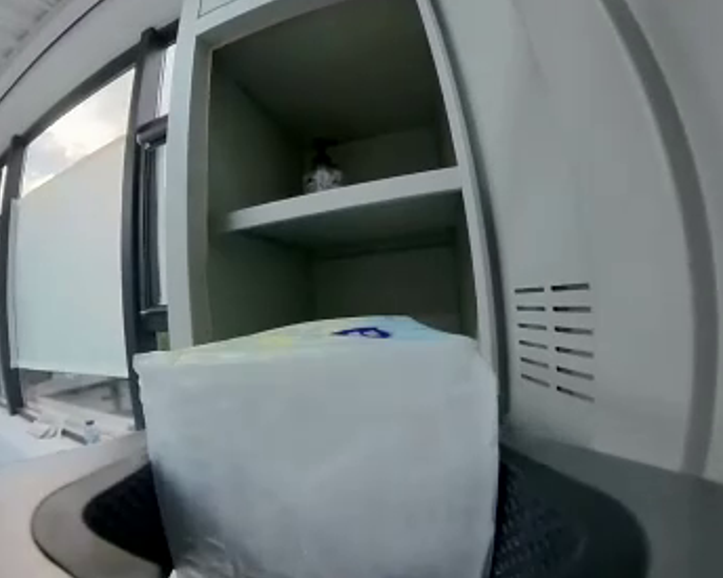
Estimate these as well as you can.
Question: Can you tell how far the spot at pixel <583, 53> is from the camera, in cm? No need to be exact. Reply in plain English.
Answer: The spot at pixel <583, 53> appears at a camera distance of 10 centimetres.

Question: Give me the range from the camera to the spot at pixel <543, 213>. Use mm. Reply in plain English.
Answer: The spot at pixel <543, 213> sits 155 millimetres from the camera.

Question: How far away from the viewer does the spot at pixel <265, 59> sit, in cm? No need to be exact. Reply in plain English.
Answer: Looking through the camera, the spot at pixel <265, 59> is about 33 centimetres away.

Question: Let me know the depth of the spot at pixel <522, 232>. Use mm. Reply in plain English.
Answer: In this image, the depth of the spot at pixel <522, 232> is roughly 178 millimetres.

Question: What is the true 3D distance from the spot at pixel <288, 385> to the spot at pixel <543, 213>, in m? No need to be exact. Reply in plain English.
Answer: From the spot at pixel <288, 385> to the spot at pixel <543, 213> it is 0.15 metres.

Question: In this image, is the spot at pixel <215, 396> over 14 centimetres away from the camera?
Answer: No.

